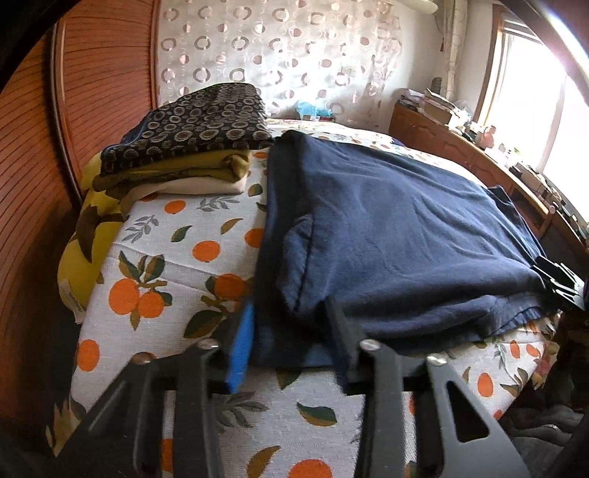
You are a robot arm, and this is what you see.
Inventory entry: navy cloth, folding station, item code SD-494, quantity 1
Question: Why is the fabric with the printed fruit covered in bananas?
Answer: The printed fruit on that fabric looks like oranges with leaves, not bananas.

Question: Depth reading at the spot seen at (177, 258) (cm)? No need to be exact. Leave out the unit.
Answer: 13

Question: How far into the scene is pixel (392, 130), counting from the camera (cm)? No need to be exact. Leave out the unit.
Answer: 175

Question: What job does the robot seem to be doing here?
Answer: It seems to be folding or tidying pieces of cloth.

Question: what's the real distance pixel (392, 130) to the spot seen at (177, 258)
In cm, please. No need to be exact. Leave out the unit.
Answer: 221

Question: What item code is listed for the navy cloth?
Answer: SD-494

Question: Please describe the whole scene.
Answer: A dark blue cloth lies loosely on a surface covered with a white, orange-patterned fabric, and a stack of folded cloths sits to the left. Black gripper parts show in the foreground. Behind are a patterned curtain, curved wooden panelling, a cluttered wooden ledge and a bright window.

